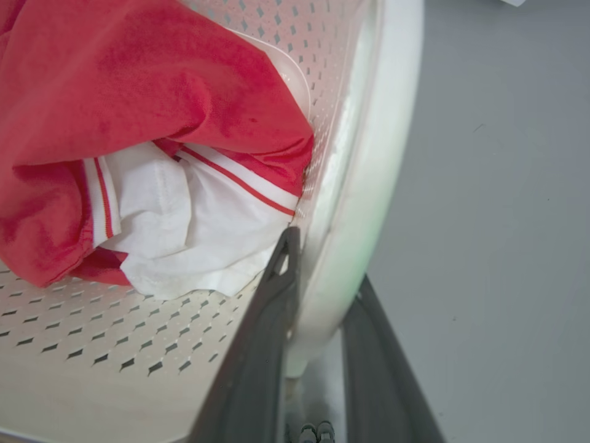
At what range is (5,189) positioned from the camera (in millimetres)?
150

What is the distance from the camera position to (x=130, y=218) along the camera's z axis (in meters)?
0.189

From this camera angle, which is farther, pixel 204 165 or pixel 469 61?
pixel 469 61

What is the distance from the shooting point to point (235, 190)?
200mm

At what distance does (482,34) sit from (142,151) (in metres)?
0.527

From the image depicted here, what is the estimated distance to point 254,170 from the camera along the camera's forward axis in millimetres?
197

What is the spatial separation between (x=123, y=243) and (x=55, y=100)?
0.085 m

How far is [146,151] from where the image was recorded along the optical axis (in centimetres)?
18.2

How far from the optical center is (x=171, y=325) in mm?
178

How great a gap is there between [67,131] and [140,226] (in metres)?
0.064

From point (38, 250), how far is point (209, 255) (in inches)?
3.58

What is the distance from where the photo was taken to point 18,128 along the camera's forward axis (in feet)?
0.487

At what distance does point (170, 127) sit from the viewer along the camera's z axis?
0.168 metres

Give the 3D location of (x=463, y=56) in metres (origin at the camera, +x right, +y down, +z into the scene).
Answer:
(0.260, -0.255, 0.445)

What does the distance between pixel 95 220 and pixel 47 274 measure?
39 millimetres

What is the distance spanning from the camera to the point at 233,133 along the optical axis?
0.179 meters

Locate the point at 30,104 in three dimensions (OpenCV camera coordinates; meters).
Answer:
(-0.133, -0.059, 0.151)

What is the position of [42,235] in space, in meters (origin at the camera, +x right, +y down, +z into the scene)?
(-0.138, 0.008, 0.166)

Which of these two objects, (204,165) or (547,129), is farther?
(547,129)

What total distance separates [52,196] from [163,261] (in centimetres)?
6.8

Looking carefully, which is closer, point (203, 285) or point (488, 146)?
point (203, 285)
